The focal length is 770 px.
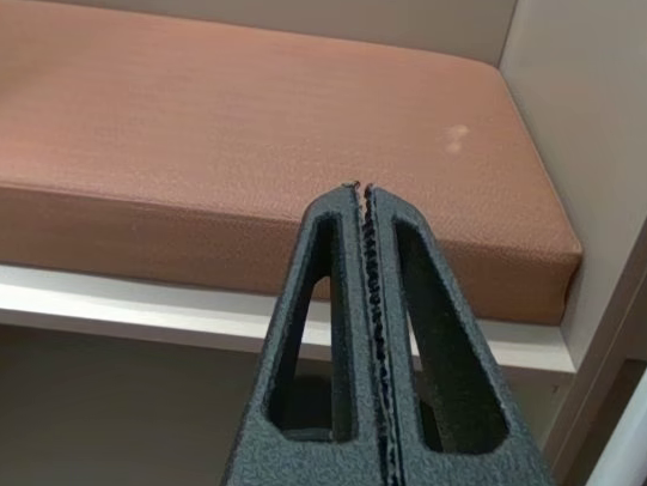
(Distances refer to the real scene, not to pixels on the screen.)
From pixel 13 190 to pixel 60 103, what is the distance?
14.0cm

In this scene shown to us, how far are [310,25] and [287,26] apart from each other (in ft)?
0.094

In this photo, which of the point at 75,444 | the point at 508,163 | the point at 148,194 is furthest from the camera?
the point at 75,444

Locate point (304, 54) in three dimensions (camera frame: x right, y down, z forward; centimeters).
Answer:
(-2.5, -22.1, 90.8)

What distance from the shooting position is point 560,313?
2.250 feet

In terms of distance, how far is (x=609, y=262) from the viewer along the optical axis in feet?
2.024

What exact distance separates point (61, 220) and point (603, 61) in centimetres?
48.2

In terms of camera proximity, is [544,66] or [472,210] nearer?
[472,210]

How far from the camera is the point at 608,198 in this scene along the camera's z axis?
2.072 feet

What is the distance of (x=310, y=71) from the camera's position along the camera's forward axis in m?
0.870

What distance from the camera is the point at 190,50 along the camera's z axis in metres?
0.872

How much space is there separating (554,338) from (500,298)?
0.199ft

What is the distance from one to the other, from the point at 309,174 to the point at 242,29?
0.349 metres

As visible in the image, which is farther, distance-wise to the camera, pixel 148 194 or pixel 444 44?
pixel 444 44

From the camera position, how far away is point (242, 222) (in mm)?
632

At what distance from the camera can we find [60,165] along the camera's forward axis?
63.4 centimetres

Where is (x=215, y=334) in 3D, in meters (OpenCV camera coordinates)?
(-0.091, 0.076, 0.632)

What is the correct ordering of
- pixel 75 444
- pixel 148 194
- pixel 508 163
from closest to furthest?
pixel 148 194
pixel 508 163
pixel 75 444

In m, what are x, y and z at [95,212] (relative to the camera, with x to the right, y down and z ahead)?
(-0.190, -0.025, 0.626)

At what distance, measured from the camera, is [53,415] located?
93.6 cm

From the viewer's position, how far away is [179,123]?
28.44 inches

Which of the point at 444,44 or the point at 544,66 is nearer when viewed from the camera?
the point at 544,66

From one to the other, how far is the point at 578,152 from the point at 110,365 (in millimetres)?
643
